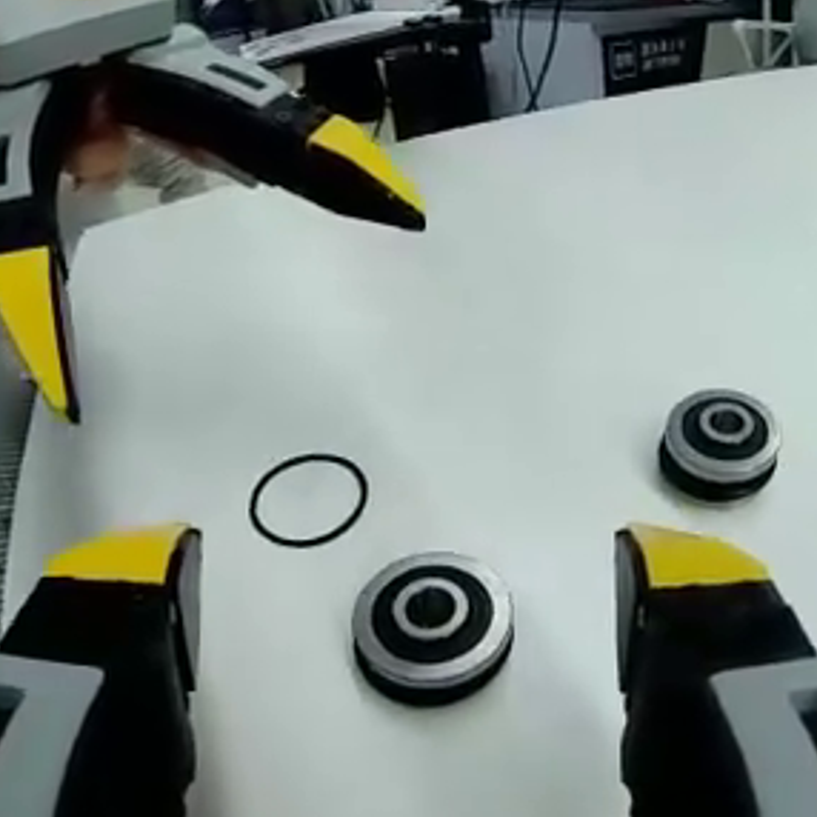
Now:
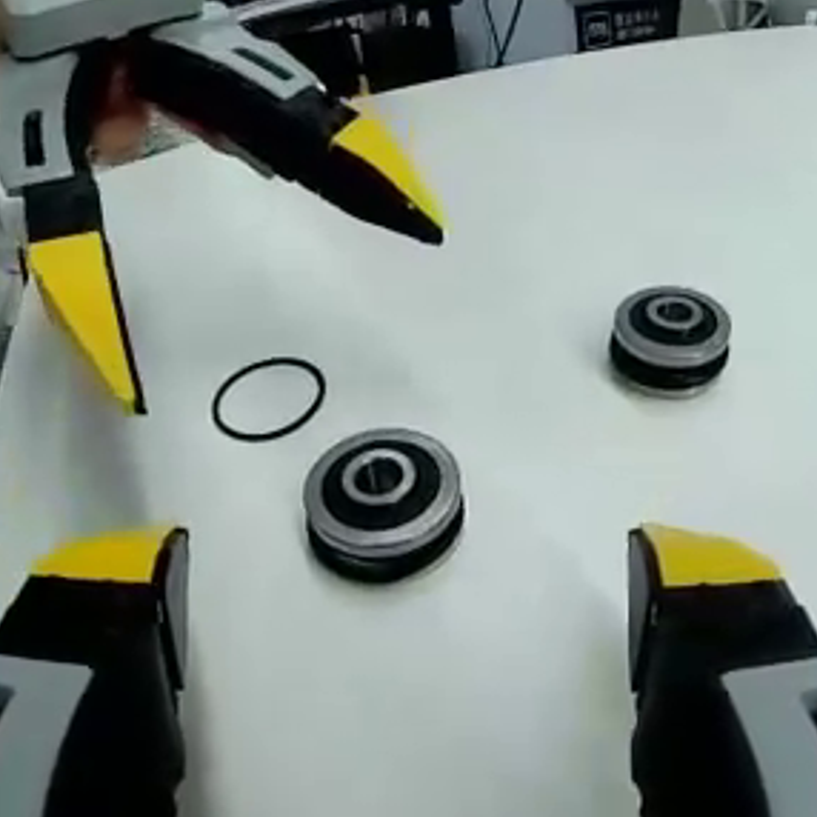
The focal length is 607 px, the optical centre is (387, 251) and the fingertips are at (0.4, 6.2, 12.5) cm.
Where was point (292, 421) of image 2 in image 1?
[334, 527]
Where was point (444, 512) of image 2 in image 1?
[495, 644]
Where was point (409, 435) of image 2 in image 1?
[460, 560]
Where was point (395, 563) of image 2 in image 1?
[447, 693]
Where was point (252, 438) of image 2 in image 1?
[292, 543]
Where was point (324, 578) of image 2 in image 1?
[374, 700]
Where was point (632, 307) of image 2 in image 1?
[684, 414]
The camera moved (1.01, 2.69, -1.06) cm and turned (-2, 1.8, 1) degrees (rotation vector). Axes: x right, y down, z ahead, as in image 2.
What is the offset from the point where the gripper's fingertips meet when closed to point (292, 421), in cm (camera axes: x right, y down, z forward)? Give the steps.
In image 1: (334, 527)
Lens distortion: too large to triangulate
Depth ~ 19.8 cm
Right of the camera ~ -3.2 cm
Down from the camera ~ 5.7 cm
From the fingertips = (right, down, depth) - fingertips = (-3.2, 5.7, 19.8) - (0.4, 6.2, 12.5) = (-3.6, -0.5, 7.3) cm
Between the fingers? no
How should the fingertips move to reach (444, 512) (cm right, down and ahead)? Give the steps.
In image 1: (495, 644)
Lens distortion: too large to triangulate
Depth ~ 13.8 cm
Right of the camera ~ 1.4 cm
Down from the camera ~ 6.4 cm
From the fingertips = (right, down, depth) - fingertips = (1.4, 6.4, 13.8) - (0.4, 6.2, 12.5) = (1.0, 0.2, 1.3) cm
Between the fingers? maybe
